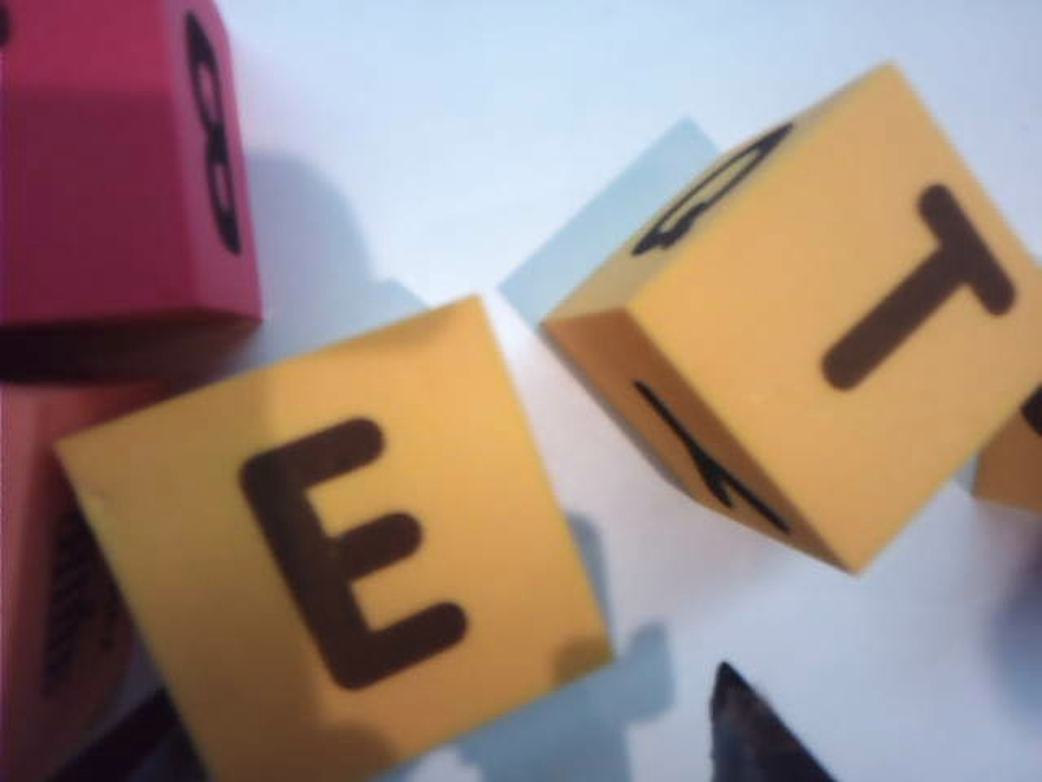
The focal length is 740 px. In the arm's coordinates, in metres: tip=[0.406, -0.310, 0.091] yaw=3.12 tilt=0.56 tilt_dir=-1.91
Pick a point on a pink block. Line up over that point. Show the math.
Pink block: at (122, 162)
Where the gripper would land: (462, 689)
Offset right in the image ≈ -0.039 m
Offset up in the image ≈ 0.061 m
Image right, in the arm's axes = (cos(yaw), sin(yaw)) = (cos(3.12), sin(3.12)) = (-1.000, 0.022)
Image up, in the arm's axes = (-sin(yaw), cos(yaw)) = (-0.022, -1.000)
Move = offset right × image right + offset up × image up = -0.039 × (-1.000, 0.022) + 0.061 × (-0.022, -1.000) = (0.038, -0.062) m
New position = tip + move = (0.406, -0.310) + (0.038, -0.062) = (0.444, -0.372) m
Distance to move = √(0.038² + (-0.062)²) = 0.073 m
Lined up to begin with (within 0.02 m)? 0.073 ≥ 0.02, so no
